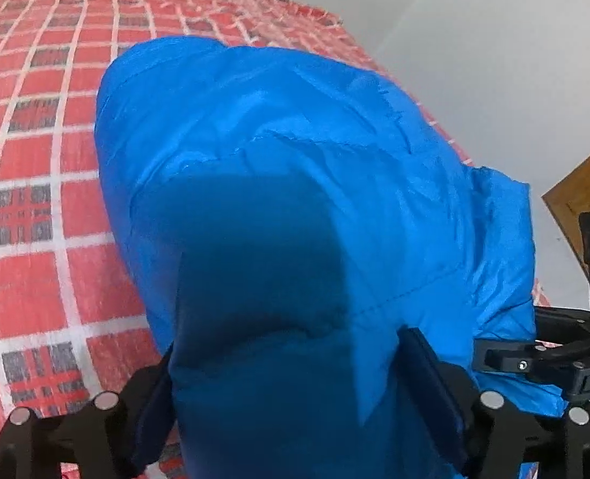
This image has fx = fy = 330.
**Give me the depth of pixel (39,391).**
It's 104 millimeters away.

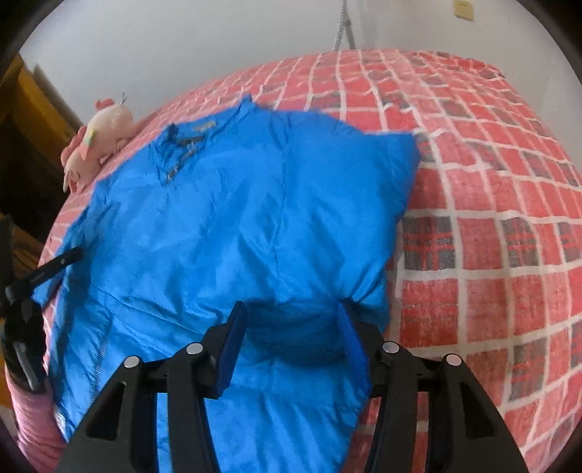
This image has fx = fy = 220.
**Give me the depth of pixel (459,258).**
It's 124 millimeters away.

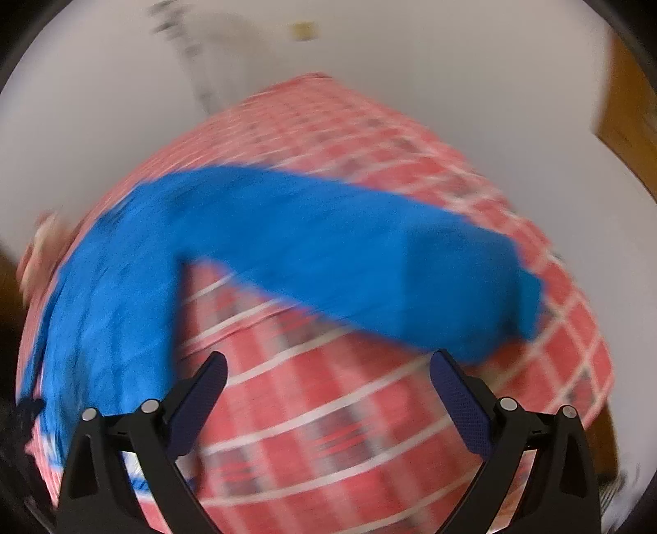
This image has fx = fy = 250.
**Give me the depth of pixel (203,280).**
It's 252 millimeters away.

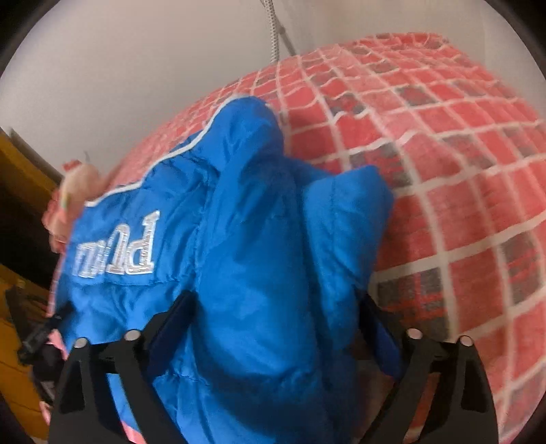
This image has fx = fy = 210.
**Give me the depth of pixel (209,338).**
It's 85 millimeters away.

